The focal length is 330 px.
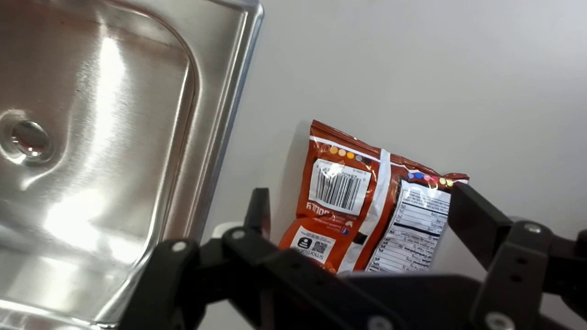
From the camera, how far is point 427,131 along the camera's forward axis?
265mm

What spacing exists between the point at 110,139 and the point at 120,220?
2.94 inches

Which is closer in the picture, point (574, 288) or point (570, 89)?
point (574, 288)

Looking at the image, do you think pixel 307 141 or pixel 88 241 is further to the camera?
pixel 88 241

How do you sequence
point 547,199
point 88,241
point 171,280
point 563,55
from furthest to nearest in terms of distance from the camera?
point 88,241, point 547,199, point 563,55, point 171,280

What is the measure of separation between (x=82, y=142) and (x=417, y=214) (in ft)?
0.897

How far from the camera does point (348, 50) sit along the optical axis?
0.814 ft

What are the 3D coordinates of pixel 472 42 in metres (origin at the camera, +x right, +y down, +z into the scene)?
(0.128, -0.087, 0.245)

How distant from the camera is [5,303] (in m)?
0.329

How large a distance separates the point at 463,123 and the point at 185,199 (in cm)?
23.5

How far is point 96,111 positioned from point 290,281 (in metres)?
0.252

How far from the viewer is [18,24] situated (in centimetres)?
24.6

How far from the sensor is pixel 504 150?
0.879 ft

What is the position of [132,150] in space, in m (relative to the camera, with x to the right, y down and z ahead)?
(-0.135, -0.009, 0.277)

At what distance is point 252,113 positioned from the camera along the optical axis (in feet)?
0.865

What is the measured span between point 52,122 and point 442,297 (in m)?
0.306

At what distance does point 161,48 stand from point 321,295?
0.235 metres

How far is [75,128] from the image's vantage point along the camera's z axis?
27.2 centimetres

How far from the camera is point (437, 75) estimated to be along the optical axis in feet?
0.827

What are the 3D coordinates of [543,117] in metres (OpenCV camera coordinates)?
(0.192, -0.034, 0.260)

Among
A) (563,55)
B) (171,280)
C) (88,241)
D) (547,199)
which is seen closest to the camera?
(171,280)

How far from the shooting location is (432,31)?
9.58 inches
